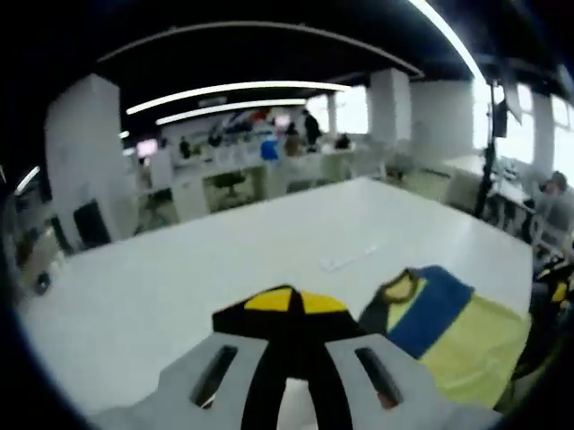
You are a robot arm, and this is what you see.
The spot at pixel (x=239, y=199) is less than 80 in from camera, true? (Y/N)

N

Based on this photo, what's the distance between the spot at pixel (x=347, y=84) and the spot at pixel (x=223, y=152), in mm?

4849 mm

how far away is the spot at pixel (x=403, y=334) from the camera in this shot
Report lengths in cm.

26.5 cm

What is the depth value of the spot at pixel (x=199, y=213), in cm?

206.3 cm

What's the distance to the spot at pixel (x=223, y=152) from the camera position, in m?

2.063 m

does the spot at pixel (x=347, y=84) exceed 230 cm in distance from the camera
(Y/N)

Y

